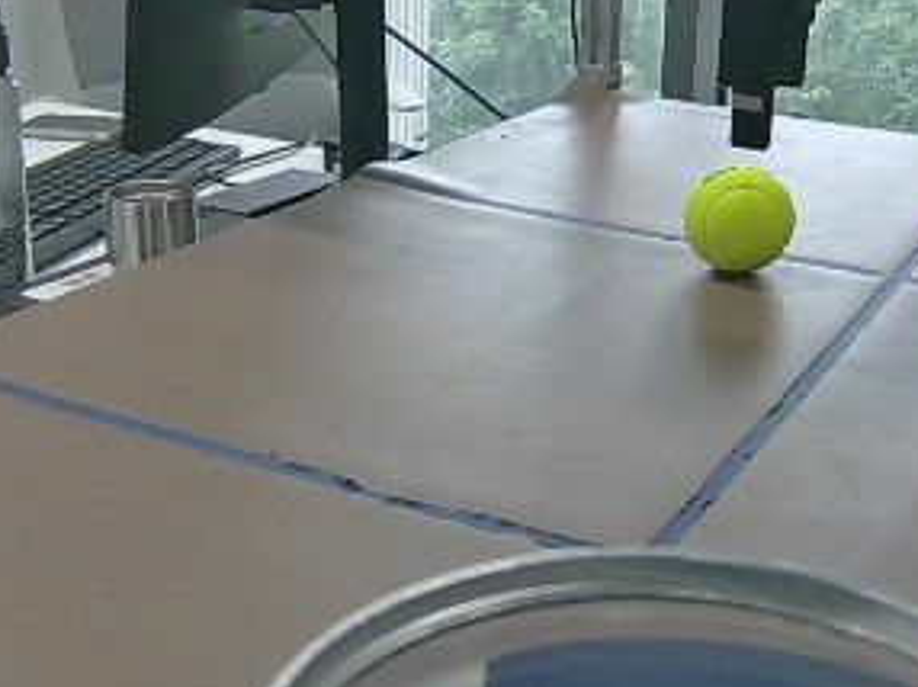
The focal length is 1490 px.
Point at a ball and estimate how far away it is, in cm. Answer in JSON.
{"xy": [743, 213], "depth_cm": 88.8}
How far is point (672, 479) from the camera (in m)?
0.648
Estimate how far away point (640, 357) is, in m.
0.782
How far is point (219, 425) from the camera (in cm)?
68.2
